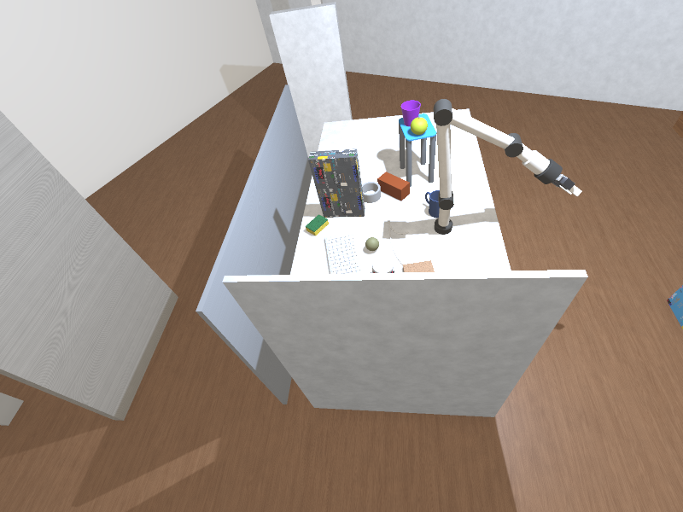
For this image, determine the depth of the box at (x=338, y=183). [feet]
4.7 feet
How far is the sponge at (x=317, y=224) located from the box at (x=338, y=183) in feet?
0.7 feet
I need to know: is the cup at (x=408, y=113) over 4 feet from the camera? Yes or no?
yes
From where this photo was taken, how far away is the block at (x=394, y=186) in feet?
5.1 feet
Is the sponge at (x=317, y=224) less than 10 feet from the camera? Yes or no?
yes
What is the distance between the block at (x=394, y=186) and the spot at pixel (x=430, y=267), measured point to point in feet?
1.5 feet
